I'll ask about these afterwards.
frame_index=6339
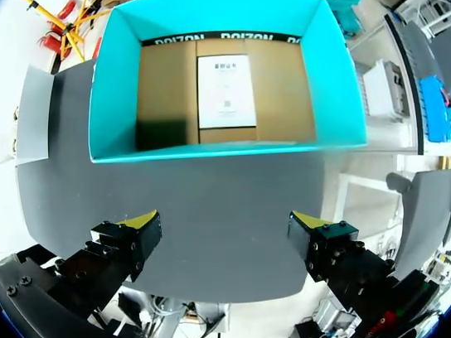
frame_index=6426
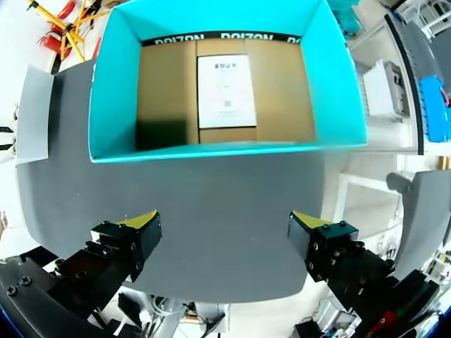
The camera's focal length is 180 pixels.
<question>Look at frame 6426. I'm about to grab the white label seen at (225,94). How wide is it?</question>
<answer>11.4 centimeters.</answer>
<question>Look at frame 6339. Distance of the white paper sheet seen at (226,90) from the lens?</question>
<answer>34.5 centimeters.</answer>
